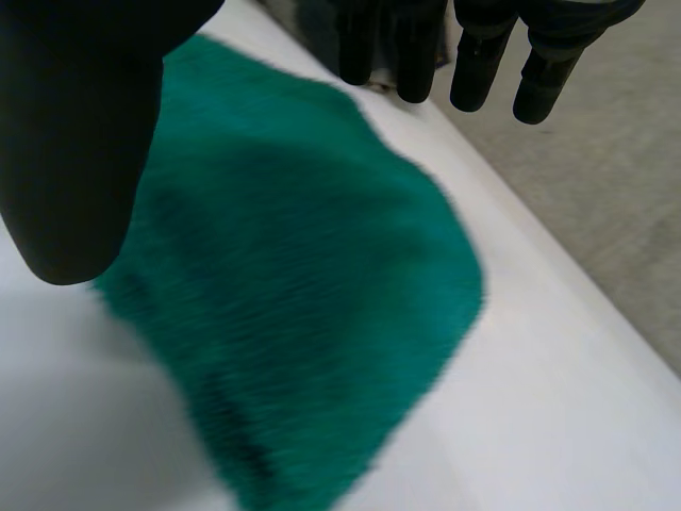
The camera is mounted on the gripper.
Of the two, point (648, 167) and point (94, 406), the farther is point (648, 167).
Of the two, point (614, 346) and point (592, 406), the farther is point (614, 346).
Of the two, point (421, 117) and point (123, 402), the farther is point (421, 117).
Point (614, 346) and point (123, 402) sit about 49.9cm from each other.
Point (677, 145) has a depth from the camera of 56.6cm.
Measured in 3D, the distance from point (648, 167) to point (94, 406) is 71.1cm.
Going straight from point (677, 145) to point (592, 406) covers 45.7cm.
